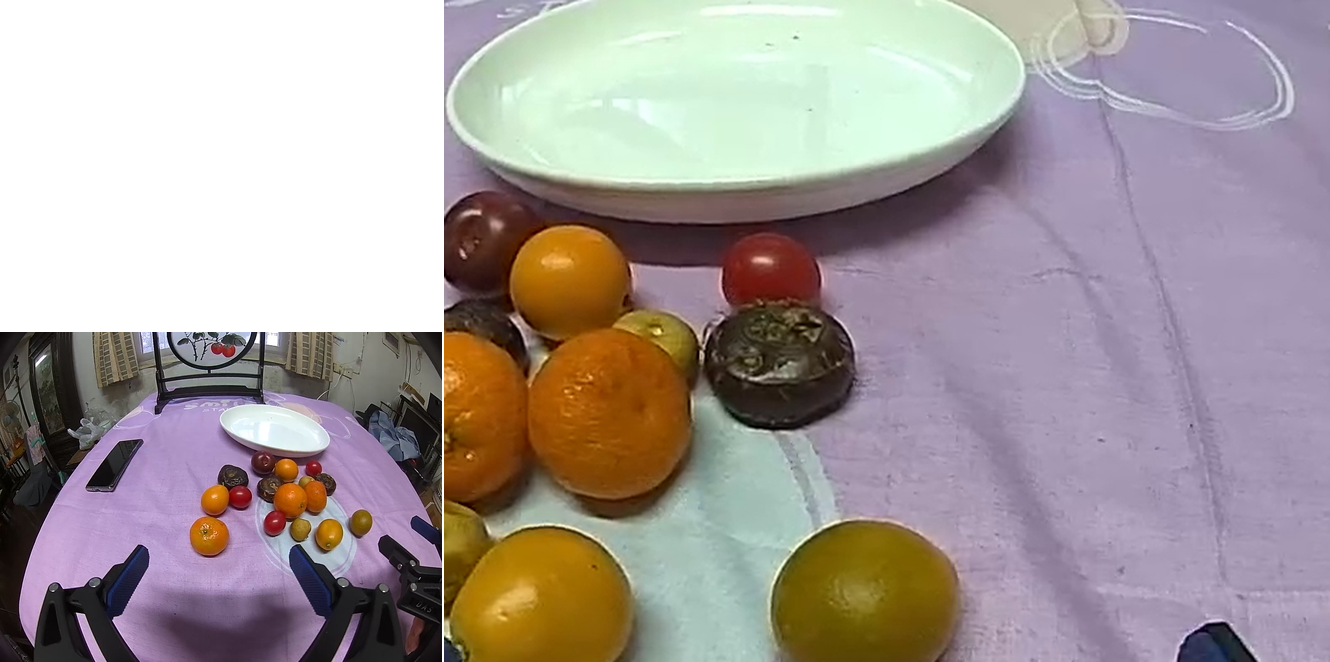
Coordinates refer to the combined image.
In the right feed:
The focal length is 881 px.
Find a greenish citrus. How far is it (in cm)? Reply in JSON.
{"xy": [864, 605], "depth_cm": 17.4}
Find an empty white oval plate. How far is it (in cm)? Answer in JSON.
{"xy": [739, 93], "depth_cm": 40.5}
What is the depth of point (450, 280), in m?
0.28
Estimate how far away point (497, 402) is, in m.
0.21
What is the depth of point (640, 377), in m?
0.22
